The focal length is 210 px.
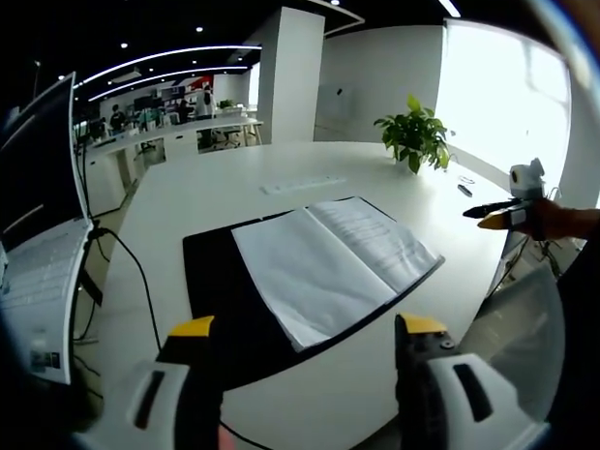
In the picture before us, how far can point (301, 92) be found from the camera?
2.541 metres

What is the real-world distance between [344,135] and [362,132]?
0.416 meters

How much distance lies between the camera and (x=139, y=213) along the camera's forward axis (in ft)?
1.507

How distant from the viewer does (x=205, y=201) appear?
0.525 m

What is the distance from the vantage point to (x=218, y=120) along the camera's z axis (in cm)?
250.1

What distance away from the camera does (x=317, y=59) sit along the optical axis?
90.57 inches

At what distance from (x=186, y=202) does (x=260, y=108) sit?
2849 millimetres

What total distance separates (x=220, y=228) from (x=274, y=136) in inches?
105.63

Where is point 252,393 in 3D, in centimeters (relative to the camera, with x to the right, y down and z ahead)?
(-5.7, 19.4, 17.1)

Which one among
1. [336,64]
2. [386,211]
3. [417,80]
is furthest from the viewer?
[336,64]

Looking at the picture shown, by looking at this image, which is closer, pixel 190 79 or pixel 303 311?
pixel 303 311

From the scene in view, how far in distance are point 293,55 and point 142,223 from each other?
115.09 inches

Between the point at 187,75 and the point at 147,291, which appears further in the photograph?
the point at 187,75

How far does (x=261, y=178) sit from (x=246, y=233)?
30.9 centimetres

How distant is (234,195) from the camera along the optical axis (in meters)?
0.563

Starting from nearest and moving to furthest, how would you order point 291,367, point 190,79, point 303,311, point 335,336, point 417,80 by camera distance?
point 291,367 < point 335,336 < point 303,311 < point 417,80 < point 190,79

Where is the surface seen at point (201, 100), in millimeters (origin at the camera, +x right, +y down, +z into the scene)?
(-2128, -2670, 3408)

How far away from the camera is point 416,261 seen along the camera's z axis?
1.157 feet

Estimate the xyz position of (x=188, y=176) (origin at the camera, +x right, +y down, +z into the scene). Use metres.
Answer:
(-0.426, -0.183, 0.678)

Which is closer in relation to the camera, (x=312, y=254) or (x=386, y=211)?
(x=312, y=254)

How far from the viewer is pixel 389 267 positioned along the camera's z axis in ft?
1.121

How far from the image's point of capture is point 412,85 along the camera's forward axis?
6.283 feet

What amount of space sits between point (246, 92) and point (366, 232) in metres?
7.241
